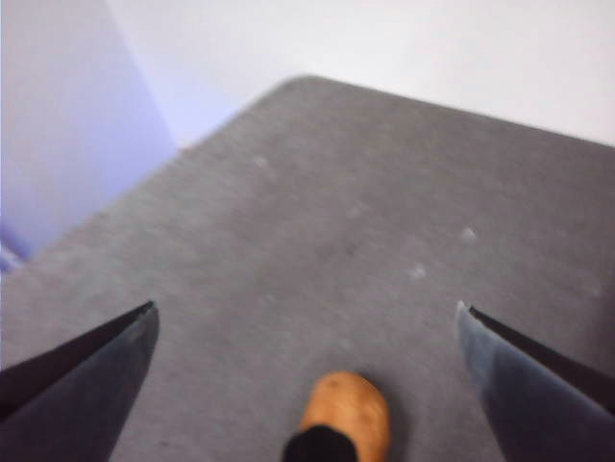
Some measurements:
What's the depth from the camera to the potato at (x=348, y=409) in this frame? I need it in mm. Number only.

298

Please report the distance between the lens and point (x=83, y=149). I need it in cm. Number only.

104

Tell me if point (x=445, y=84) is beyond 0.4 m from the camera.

Yes.

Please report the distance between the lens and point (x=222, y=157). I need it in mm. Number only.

638

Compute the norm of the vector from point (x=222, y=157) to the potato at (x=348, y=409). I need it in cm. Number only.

44

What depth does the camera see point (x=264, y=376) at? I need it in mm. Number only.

386

